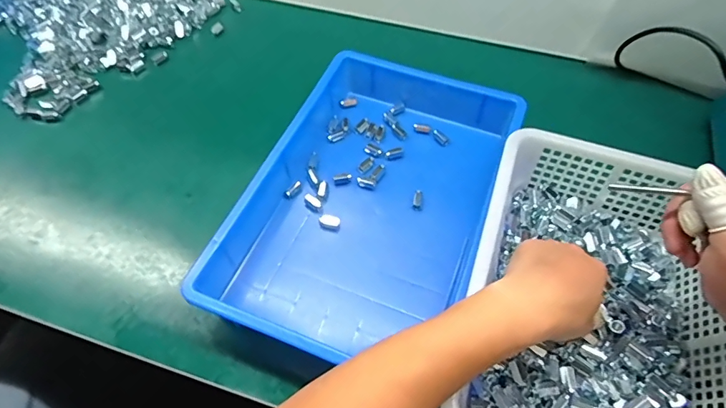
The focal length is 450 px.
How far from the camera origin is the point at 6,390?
0.58 m

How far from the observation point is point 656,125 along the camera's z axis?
621 millimetres

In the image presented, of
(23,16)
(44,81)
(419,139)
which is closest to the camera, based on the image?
(419,139)

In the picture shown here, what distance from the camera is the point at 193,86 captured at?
674 mm

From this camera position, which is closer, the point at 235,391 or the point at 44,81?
the point at 235,391

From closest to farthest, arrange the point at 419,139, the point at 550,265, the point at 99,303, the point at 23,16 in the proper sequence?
the point at 550,265, the point at 99,303, the point at 419,139, the point at 23,16

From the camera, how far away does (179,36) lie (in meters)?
0.70

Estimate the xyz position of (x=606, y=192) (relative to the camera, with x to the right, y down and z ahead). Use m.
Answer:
(0.264, -0.012, 0.492)

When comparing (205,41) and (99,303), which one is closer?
(99,303)

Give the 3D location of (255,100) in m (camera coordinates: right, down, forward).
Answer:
(-0.156, -0.151, 0.664)

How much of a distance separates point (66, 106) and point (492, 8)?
2.038ft

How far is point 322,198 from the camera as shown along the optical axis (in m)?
0.53

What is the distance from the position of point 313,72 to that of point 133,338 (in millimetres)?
418

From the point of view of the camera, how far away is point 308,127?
554mm

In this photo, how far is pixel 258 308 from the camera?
0.47 metres

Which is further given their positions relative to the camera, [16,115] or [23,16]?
[23,16]

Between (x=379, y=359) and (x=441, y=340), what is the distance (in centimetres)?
4.5

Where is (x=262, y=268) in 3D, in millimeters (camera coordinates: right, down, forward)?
(-110, 70, 498)

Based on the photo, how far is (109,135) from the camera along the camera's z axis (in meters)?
0.63

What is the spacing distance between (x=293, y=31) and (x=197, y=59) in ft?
0.49

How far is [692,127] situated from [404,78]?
388 millimetres

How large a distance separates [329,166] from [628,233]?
338 millimetres

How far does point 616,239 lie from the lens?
1.596 feet
